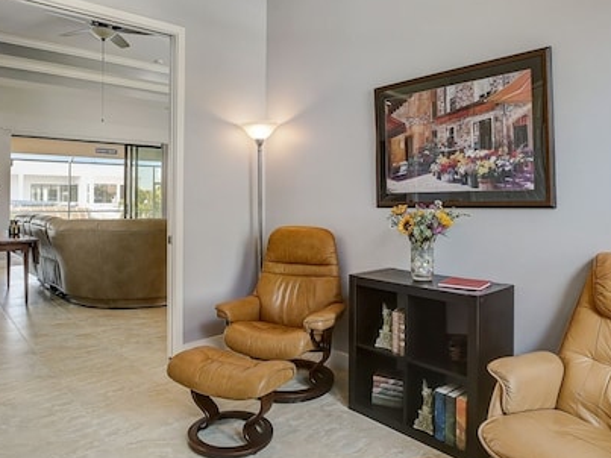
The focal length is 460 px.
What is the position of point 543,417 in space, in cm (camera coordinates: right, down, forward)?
(91, 72, 186)

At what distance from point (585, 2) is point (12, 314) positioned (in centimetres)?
549

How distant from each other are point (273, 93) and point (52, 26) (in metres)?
3.19

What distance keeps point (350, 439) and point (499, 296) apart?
1.05 m

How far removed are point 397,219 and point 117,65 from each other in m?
5.73

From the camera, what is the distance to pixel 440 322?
274 cm

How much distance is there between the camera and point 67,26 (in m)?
5.22

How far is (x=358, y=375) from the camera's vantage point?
2.84 meters

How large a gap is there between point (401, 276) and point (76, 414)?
201 centimetres

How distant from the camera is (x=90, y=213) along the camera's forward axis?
10220 mm

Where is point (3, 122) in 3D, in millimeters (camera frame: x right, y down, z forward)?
(-5156, -1834, 7657)

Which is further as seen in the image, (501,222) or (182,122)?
(182,122)

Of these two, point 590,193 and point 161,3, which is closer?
point 590,193

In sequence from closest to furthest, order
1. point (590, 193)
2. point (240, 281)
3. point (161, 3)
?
point (590, 193) → point (161, 3) → point (240, 281)

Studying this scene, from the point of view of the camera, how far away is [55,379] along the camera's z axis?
3.15 metres

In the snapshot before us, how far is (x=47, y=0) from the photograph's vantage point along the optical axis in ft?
9.16

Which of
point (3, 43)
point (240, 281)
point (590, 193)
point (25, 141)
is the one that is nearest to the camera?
point (590, 193)

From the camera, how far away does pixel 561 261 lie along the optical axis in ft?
7.65

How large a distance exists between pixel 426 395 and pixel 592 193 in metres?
1.30

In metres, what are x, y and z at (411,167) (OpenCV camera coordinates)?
(0.67, -0.39, 2.91)

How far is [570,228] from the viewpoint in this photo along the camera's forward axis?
2.29 metres

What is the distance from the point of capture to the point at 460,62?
2.67 m

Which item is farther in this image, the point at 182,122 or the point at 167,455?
the point at 182,122
